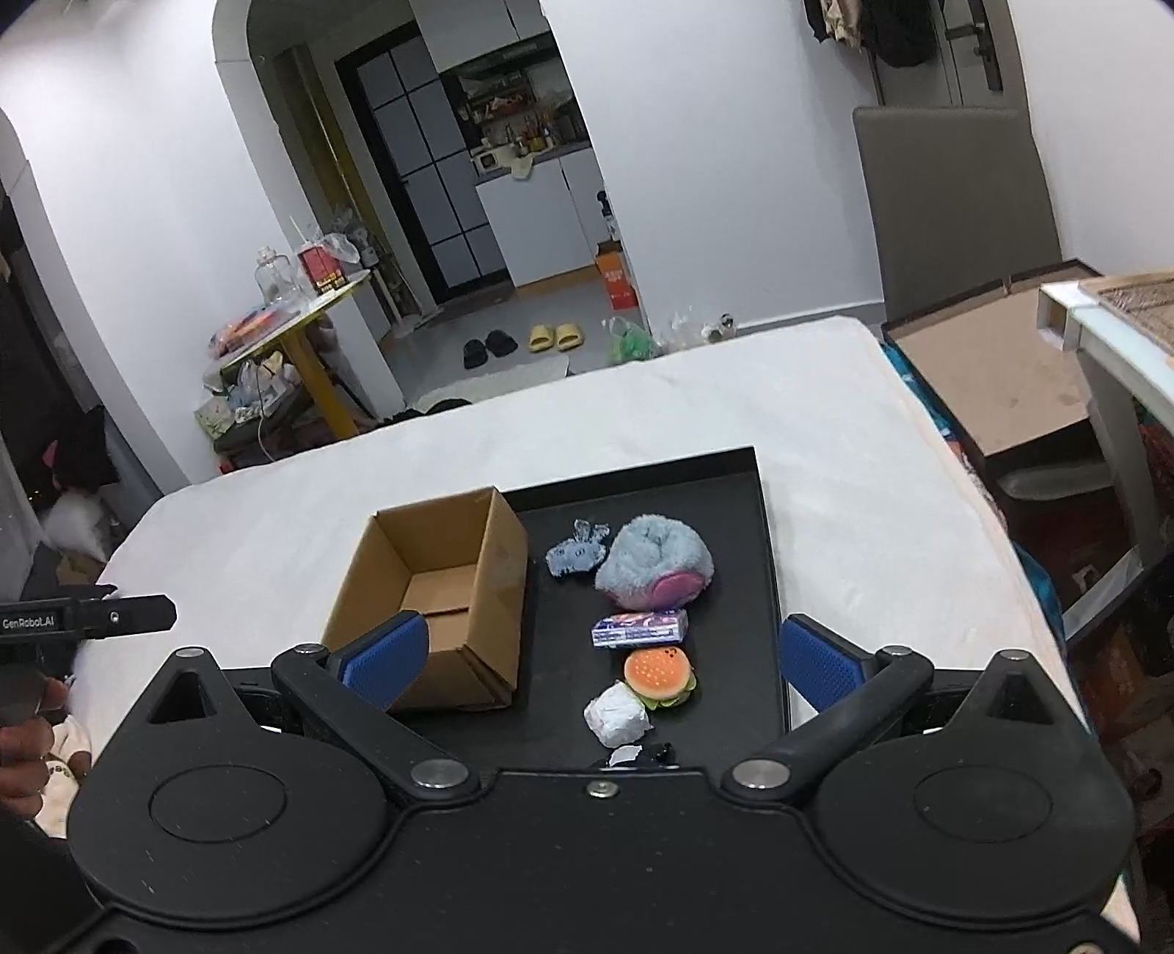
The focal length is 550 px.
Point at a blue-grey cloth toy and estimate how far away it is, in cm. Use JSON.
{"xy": [585, 551], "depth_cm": 54.6}
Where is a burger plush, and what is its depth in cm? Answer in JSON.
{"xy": [658, 674], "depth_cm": 40.1}
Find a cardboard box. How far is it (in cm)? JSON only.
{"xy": [450, 558], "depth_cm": 58.6}
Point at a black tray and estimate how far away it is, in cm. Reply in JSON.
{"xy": [735, 710], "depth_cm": 38.6}
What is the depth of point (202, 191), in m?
1.459
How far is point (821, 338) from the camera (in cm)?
76.4
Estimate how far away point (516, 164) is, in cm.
252.2
